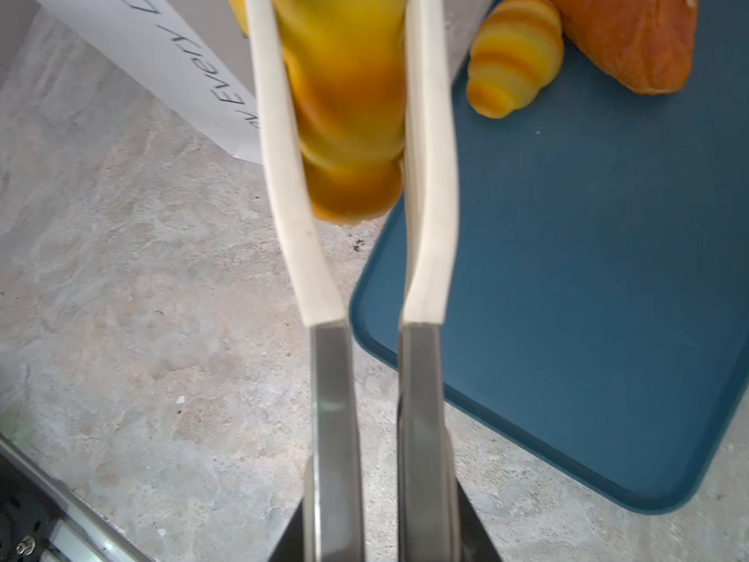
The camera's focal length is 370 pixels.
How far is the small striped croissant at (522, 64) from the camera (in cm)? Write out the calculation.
True span ≈ 6.6 cm
Edges: (479, 29), (547, 85)
Span in pixels = sqrt((547 - 479)^2 + (85 - 29)^2) = 88 px
Distance = focal length * true span / span in pixels = 370 * 6.6 / 88 = 27.8 cm
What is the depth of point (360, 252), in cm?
33.4
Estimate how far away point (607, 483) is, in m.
0.264
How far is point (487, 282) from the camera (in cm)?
30.0
